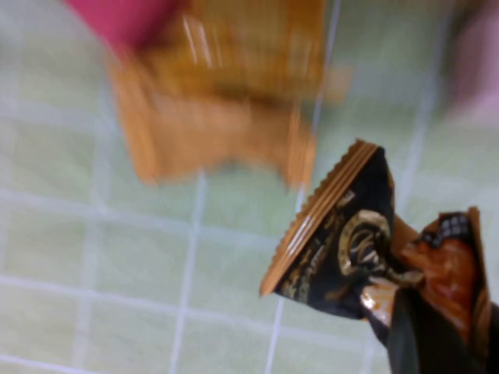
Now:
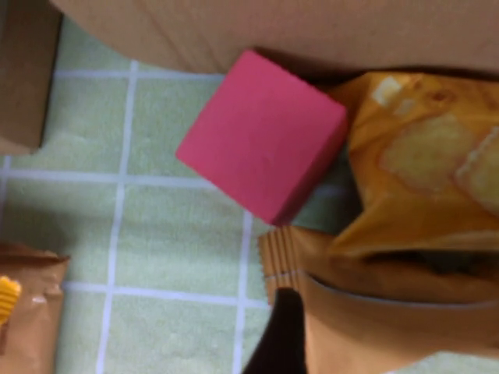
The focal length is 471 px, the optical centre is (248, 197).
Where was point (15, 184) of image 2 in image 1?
out of view
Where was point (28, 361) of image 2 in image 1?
out of view
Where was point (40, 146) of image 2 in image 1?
out of view
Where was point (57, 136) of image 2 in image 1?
out of view
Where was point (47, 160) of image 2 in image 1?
out of view
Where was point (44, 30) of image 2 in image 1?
out of view
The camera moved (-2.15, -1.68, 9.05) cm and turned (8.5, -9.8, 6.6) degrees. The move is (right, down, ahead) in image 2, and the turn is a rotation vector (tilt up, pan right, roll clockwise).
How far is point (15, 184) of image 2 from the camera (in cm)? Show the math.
Match in image 1: out of view, so can't triangulate
Depth by eye ≈ 19.3 cm
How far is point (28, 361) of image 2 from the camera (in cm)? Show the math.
Match in image 1: out of view, so can't triangulate
Depth by eye ≈ 16.3 cm
